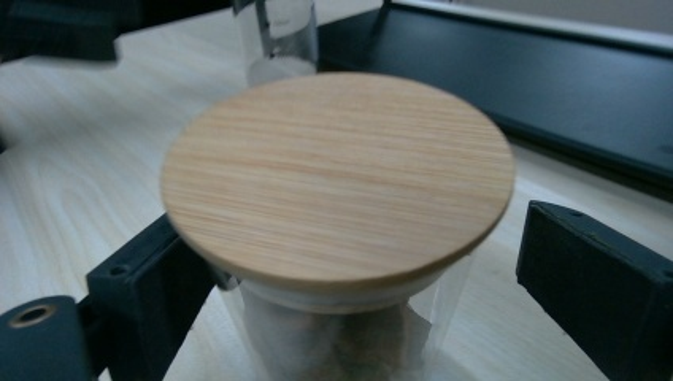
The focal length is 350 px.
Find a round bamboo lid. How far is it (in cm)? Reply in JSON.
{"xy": [337, 177], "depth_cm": 6.3}
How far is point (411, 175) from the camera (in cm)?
6.3
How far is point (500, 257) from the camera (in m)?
0.155
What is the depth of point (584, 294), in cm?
7.2
